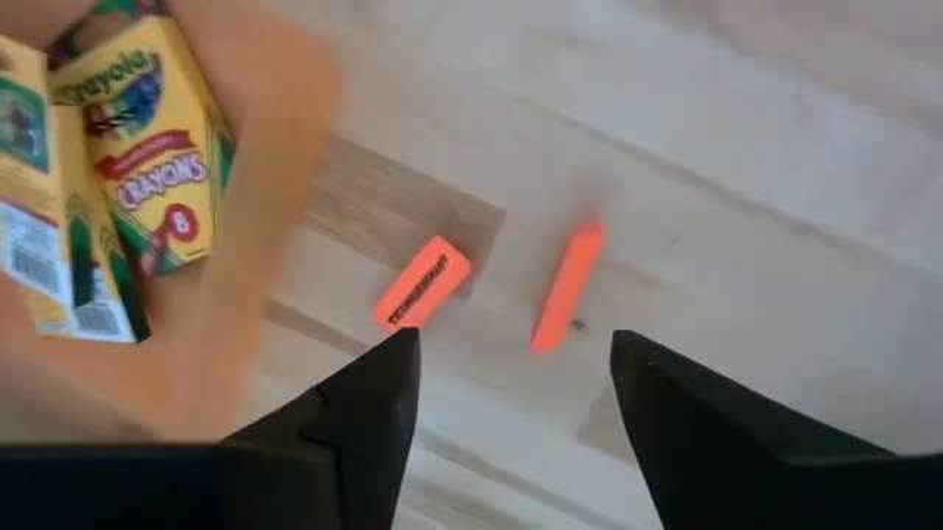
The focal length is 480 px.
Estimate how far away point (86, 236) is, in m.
0.219
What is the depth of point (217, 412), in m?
0.262
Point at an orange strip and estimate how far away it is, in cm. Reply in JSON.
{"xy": [584, 248], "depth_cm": 19.5}
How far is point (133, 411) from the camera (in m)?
0.279
